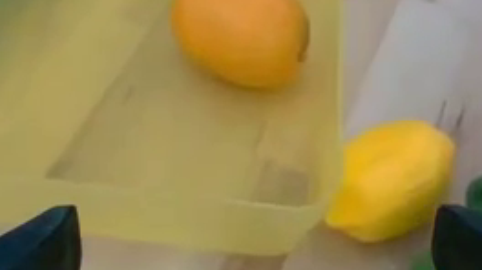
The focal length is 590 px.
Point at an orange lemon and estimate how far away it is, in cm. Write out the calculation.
Position in the image: (240, 30)
Edge pixels: (172, 5), (305, 49)
Size in pixels = √((305 − 172)² + (49 − 5)²) = 140 px
True size ≈ 7.4 cm
Depth = focal length × true size / size in pixels = 590 × 7.4 / 140 = 31.2 cm
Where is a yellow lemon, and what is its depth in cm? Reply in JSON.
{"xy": [389, 179], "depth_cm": 25.4}
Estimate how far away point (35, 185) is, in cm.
24.3
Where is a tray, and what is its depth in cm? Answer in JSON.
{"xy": [143, 17], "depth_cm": 37.4}
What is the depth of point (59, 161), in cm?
31.8
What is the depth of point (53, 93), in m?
0.343
